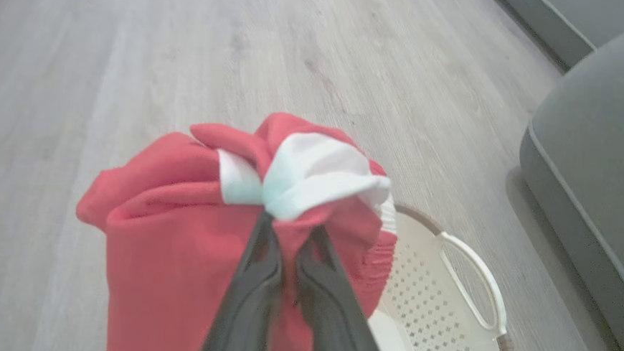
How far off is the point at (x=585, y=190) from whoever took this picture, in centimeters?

It's roughly 53 centimeters from the lens.

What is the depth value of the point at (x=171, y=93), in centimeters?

Its depth is about 68 centimeters.

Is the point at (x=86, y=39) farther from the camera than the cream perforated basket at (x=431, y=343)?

yes

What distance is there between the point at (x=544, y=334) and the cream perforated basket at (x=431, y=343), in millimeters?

About 228 millimeters apart.

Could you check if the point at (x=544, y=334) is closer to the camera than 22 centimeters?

no

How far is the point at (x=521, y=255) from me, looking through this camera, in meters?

Looks like 0.61 meters.

